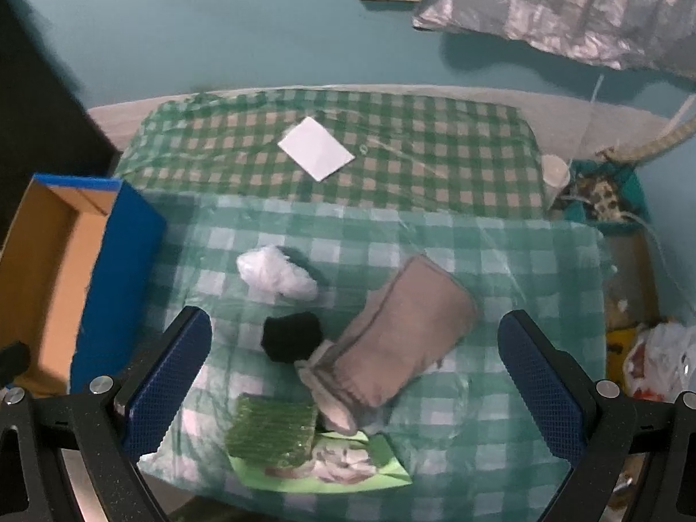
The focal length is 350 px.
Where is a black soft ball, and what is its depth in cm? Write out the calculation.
Position in the image: (290, 335)
Opposite edges: (260, 343), (323, 333)
Size in pixels = sqrt((323 - 260)**2 + (343 - 333)**2) = 64 px
Actual size ~ 6.6 cm
Depth = focal length * actual size / size in pixels = 350 * 6.6 / 64 = 36.1 cm
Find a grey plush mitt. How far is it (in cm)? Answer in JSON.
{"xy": [402, 335], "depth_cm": 33.7}
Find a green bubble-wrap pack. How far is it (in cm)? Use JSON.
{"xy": [270, 433], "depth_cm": 30.0}
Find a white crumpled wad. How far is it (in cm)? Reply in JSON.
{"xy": [276, 275], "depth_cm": 37.4}
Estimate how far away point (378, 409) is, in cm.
34.1
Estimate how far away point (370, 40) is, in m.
0.81
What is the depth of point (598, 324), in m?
0.35
